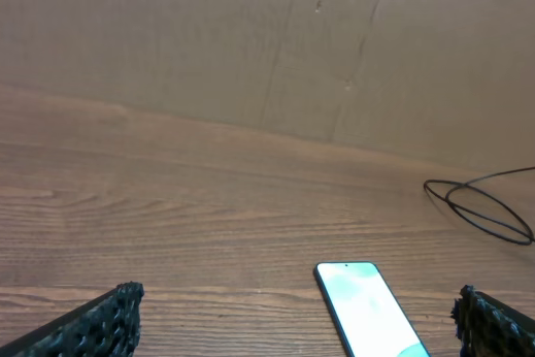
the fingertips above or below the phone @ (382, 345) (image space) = above
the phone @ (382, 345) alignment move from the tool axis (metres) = right: 0.071 / down: 0.180
